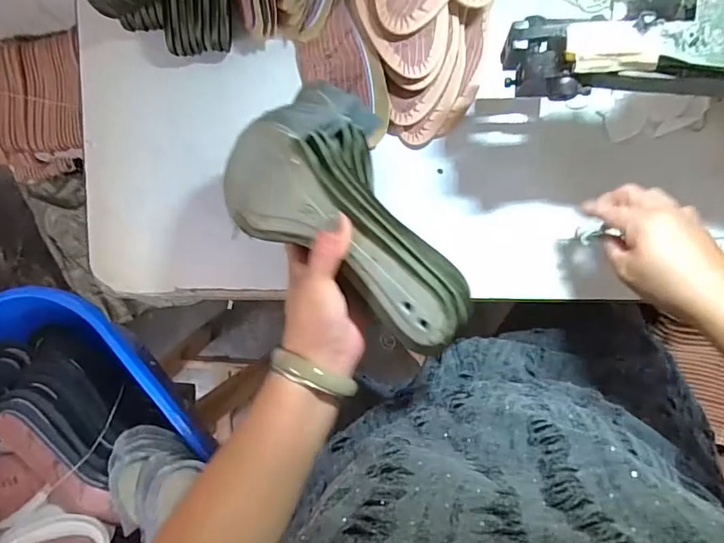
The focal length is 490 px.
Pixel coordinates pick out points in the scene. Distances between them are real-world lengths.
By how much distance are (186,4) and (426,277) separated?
1.253 ft

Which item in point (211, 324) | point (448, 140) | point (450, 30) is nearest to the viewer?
point (450, 30)

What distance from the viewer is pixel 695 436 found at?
458 millimetres

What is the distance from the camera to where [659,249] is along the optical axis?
13.99 inches

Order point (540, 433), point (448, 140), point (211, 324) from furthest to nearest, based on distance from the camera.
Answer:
point (211, 324) → point (448, 140) → point (540, 433)

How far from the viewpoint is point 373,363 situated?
1.039 m

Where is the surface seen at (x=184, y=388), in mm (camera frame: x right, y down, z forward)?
(-279, 184, 769)

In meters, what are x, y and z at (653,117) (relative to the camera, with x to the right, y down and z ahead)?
(0.287, -0.152, 0.481)

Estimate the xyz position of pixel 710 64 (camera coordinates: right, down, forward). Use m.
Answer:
(0.226, -0.134, 0.317)

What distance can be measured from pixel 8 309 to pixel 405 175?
0.551m

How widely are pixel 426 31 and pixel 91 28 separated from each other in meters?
0.382

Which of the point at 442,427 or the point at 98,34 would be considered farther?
the point at 98,34

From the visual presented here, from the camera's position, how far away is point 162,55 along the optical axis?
1.807 feet

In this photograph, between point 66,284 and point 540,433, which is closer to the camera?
point 540,433

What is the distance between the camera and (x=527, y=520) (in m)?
0.202

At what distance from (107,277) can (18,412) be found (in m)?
0.199

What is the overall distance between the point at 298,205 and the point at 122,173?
1.064ft

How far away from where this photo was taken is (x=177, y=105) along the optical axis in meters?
0.555

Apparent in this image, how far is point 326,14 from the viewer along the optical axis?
49.2cm

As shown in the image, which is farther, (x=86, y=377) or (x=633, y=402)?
(x=86, y=377)

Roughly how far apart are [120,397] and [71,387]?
6.8cm

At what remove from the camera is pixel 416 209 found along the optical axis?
1.727 feet

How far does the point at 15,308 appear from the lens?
656mm
